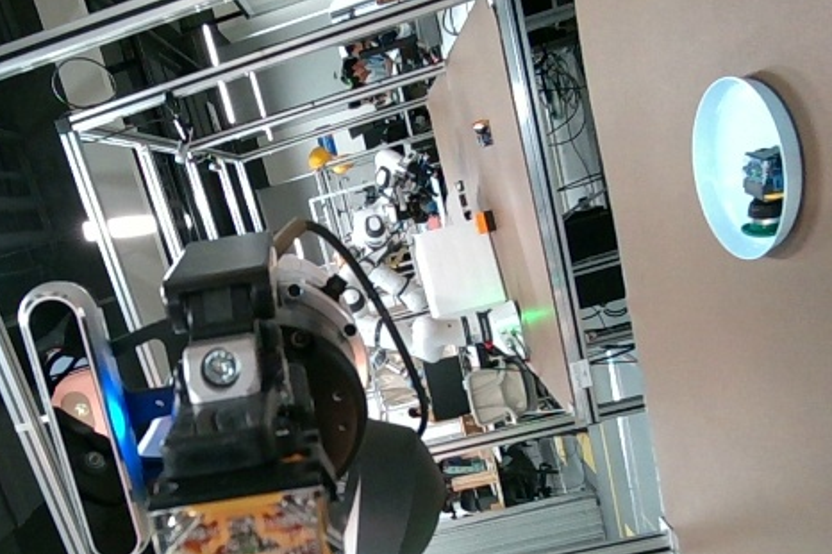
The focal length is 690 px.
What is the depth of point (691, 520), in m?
1.169
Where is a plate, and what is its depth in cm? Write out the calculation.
Position in the image: (740, 117)
Endpoints: (748, 79), (748, 258)
Span in the image = 258 - 79 = 179 px
True span ≈ 17.6 cm
Depth = focal length × true span / span in the image = 690 × 17.6 / 179 = 67.8 cm
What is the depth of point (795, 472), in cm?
77.3
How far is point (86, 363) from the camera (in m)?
0.255
